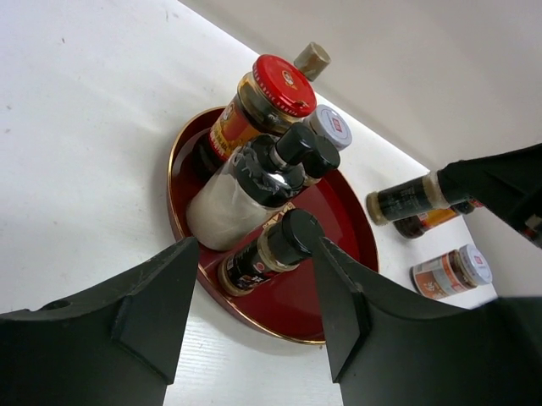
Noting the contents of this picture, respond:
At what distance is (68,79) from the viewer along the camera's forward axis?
1.045ft

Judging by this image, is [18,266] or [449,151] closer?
[18,266]

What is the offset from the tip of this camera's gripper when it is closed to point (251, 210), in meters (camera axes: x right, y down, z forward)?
(-0.005, -0.015, 0.113)

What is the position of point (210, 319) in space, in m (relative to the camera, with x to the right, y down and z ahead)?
(-0.047, 0.097, 0.286)

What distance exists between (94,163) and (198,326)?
16.9 cm

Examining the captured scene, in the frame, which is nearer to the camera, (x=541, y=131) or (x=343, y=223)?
(x=343, y=223)

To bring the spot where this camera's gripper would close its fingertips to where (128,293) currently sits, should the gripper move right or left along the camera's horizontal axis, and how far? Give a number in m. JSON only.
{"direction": "left", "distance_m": 0.030}

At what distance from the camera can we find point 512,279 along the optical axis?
0.755 meters

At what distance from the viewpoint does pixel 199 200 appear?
29.6 cm

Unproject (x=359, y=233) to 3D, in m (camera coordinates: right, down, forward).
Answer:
(0.136, 0.036, 0.475)

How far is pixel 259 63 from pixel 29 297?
24.1 centimetres

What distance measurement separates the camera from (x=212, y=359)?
10.60 inches

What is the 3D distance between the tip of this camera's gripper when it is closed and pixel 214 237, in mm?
154

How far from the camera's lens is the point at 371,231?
46.7 cm

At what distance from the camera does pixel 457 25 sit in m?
0.584

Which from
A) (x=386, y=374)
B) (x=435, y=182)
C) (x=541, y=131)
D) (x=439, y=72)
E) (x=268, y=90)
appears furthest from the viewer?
(x=541, y=131)

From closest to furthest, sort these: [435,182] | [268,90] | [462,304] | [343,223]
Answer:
[268,90] < [435,182] < [343,223] < [462,304]

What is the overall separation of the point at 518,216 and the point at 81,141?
0.364 metres

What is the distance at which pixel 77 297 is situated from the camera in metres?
0.082

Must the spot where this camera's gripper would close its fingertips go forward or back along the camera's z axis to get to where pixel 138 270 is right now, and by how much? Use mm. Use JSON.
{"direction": "back", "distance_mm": 46}

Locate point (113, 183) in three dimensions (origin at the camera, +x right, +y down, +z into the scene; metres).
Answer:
(-0.135, -0.022, 0.293)

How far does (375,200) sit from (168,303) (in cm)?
30.0

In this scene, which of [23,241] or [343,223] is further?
[343,223]

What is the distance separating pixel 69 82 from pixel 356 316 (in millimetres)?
352

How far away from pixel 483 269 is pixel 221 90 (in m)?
0.455

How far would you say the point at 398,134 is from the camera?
796mm

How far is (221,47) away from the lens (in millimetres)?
521
